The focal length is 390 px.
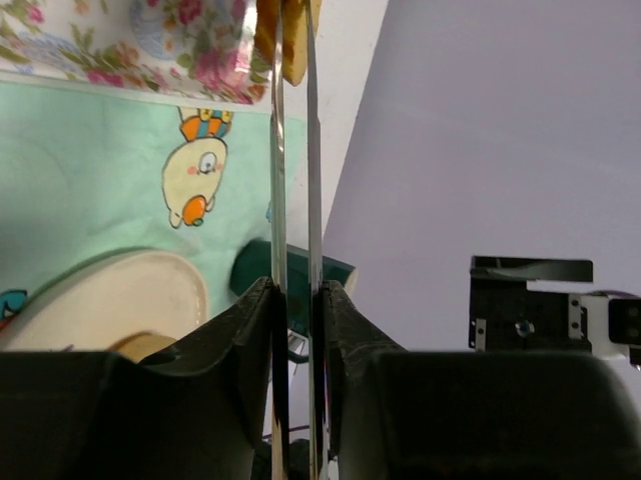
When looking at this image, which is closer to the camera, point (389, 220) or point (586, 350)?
point (586, 350)

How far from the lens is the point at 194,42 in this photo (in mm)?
226

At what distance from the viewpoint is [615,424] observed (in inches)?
1.19

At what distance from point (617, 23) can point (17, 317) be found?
0.784 metres

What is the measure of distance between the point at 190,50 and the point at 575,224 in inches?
26.04

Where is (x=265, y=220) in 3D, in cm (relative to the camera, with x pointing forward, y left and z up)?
(42.6, 5.1, 2.5)

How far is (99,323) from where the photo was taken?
8.91 inches

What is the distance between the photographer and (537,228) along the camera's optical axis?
2.174 ft

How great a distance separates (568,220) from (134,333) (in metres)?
0.673

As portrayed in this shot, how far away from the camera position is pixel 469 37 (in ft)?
2.041

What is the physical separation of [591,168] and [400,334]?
0.436 metres

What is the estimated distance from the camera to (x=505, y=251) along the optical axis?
2.251ft

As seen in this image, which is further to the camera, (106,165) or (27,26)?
(106,165)

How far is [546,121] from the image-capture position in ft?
2.039

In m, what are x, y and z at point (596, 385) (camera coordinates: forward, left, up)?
(0.032, -0.024, -0.012)

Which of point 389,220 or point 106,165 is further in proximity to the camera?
point 389,220

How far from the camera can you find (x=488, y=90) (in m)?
0.634

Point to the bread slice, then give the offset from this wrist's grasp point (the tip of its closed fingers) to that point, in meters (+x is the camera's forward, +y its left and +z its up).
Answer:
[291,40], offset (-0.004, 0.002, 0.093)
